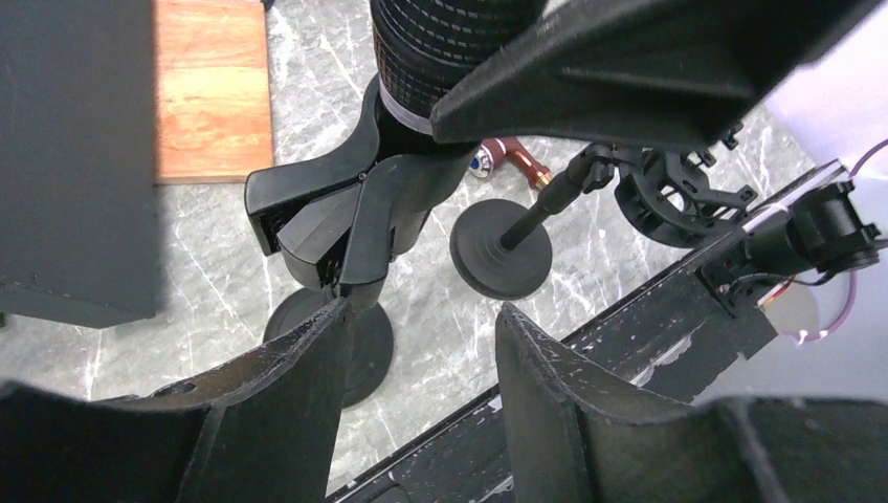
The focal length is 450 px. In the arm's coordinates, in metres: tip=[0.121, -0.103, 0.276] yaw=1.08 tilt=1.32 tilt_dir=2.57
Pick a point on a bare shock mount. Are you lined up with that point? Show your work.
Bare shock mount: pixel (670, 194)
Going straight down, the gripper lands at: (346, 398)
Error right in the image ≈ 0.175 m
Error up in the image ≈ 0.110 m
Image right, in the arm's axes = (cos(yaw), sin(yaw)) = (cos(1.08), sin(1.08)) = (0.471, 0.882)
Image up, in the arm's axes = (-sin(yaw), cos(yaw)) = (-0.882, 0.471)
Move = error right × image right + error up × image up = 0.175 × (0.471, 0.882) + 0.110 × (-0.882, 0.471) = (-0.015, 0.206) m
Goal = tip + move = (0.121, -0.103) + (-0.015, 0.206) = (0.106, 0.103) m
Distance to move = √((-0.015)² + 0.206²) = 0.207 m
Lined up (within 0.02 m)? 0.207 ≥ 0.02, so no
